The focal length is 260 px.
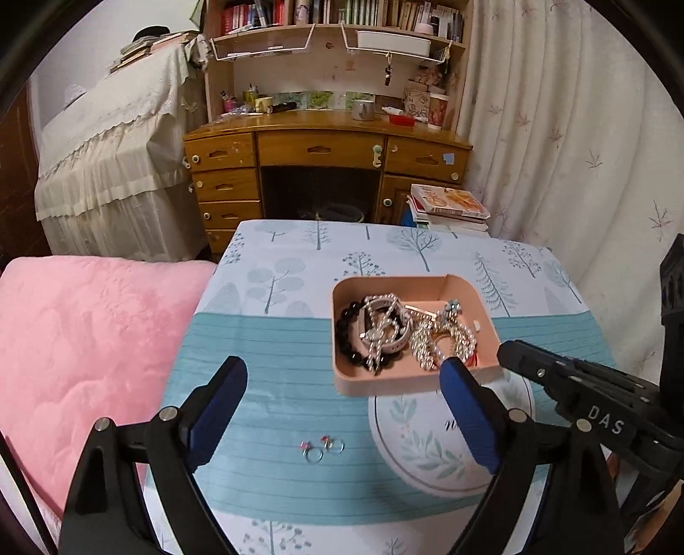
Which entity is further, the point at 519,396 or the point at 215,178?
the point at 215,178

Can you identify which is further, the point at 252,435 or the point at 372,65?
the point at 372,65

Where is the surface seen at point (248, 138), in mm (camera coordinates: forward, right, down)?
(884, -362, -547)

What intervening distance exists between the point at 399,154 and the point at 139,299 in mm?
962

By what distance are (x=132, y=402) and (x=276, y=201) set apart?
1.076m

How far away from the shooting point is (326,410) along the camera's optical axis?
0.765 feet

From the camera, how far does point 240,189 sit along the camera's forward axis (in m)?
1.045

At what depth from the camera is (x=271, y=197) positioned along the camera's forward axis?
116.2cm

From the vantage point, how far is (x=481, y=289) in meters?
0.364

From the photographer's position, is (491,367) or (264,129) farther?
(264,129)

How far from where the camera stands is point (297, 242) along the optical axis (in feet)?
1.383

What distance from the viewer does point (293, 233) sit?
0.439 meters

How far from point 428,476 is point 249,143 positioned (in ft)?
3.629

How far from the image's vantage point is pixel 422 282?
0.315 metres

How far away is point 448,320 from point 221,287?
0.305m

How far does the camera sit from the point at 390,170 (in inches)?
37.95

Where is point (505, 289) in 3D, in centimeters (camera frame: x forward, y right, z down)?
(36.7, 26.3, 1.7)

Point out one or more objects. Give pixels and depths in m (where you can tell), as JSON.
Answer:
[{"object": "pink blanket", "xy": [85, 342]}, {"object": "black bead bracelet", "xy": [344, 338]}, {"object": "tree-print cloth", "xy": [299, 265], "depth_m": 0.382}, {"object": "pearl watch", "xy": [380, 329], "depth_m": 0.283}, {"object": "curtain", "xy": [577, 149]}, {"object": "pink tray", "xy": [480, 310], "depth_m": 0.277}]
